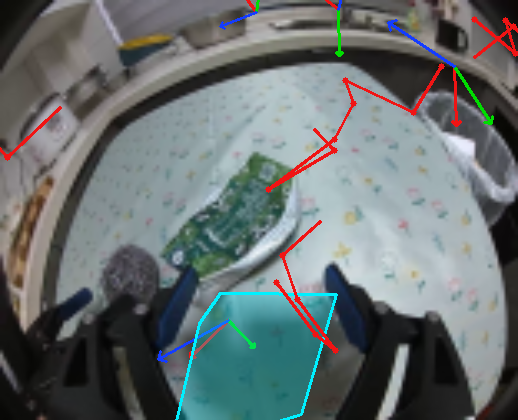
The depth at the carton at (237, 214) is 158 millimeters.
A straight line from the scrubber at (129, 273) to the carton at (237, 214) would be 120 millimeters long.
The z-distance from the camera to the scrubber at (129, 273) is 155 millimeters.
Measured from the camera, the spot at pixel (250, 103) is 294 millimeters away.
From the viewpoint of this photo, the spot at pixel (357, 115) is 224 millimeters away.
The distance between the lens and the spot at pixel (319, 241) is 158 millimeters.
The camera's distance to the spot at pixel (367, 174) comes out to 177 millimeters.
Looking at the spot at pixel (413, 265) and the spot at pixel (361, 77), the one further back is the spot at pixel (361, 77).
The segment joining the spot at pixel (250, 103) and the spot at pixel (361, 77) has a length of 229 millimeters.
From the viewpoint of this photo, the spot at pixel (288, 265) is 156 millimeters away.
